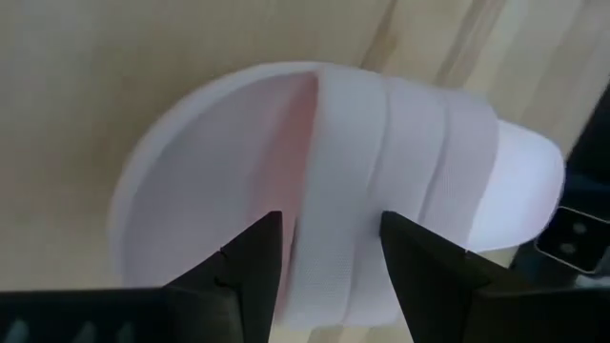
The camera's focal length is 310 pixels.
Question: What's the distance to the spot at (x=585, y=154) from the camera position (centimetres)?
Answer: around 26 centimetres

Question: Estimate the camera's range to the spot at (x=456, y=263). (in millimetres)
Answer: around 68 millimetres

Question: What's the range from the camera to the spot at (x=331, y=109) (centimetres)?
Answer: around 9 centimetres

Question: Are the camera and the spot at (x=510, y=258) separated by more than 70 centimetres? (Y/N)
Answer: N

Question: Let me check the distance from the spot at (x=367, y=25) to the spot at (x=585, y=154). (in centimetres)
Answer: around 25 centimetres

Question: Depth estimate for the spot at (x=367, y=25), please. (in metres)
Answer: around 0.14 metres

